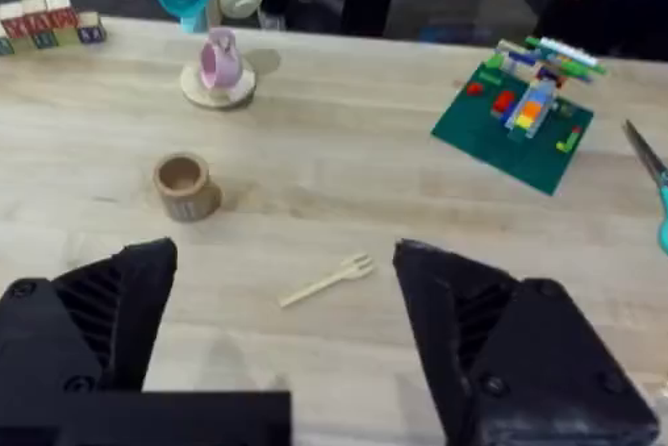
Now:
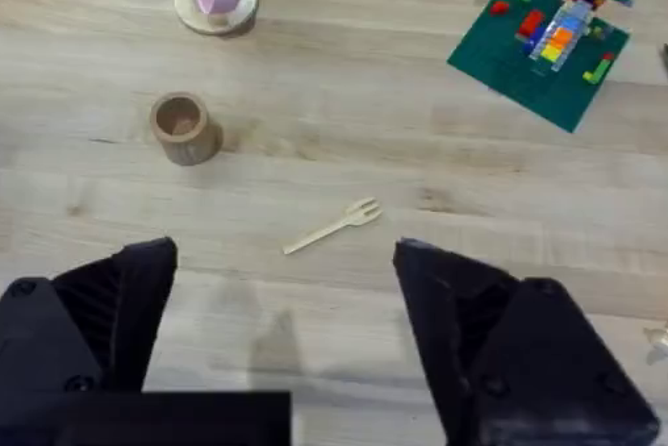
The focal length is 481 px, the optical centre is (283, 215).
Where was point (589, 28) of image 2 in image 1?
[556, 104]
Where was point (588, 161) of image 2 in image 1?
[569, 221]
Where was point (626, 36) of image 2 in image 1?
[590, 114]
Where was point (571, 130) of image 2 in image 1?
[550, 194]
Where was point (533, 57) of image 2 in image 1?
[508, 126]
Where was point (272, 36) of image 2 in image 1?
[269, 110]
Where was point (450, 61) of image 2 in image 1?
[433, 132]
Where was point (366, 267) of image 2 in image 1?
[362, 321]
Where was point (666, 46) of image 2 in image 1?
[627, 121]
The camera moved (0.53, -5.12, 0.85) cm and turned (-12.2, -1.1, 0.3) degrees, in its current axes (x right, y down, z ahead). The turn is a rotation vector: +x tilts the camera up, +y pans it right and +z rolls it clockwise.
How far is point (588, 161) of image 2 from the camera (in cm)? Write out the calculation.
In image 1: (569, 221)
Lens distortion: small
With the camera's turn undone = (569, 221) rotated by (12.2, 1.1, -0.3) degrees = (588, 115)
Disparity in y = 115 − 161 = -46 px
Pixels from centre = 115 − 215 = -100 px
Depth = (focal length × move down − pixels from centre × move ahead) ÷ disparity = (481 × (-5.12) − (-100) × 0.85) ÷ (-46) = (-2462.72 − (-85)) ÷ (-46) = -2377.72 ÷ (-46) = 51.7 cm
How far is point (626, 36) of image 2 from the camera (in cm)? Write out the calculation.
In image 1: (590, 114)
Lens distortion: small
With the camera's turn undone = (590, 114) rotated by (12.2, 1.1, -0.3) degrees = (625, -4)
Disparity in y = -4 − 36 = -40 px
Pixels from centre = -4 − 215 = -219 px
Depth = (focal length × move down − pixels from centre × move ahead) ÷ disparity = (481 × (-5.12) − (-219) × 0.85) ÷ (-40) = (-2462.72 − (-186.15)) ÷ (-40) = -2276.57 ÷ (-40) = 56.9 cm
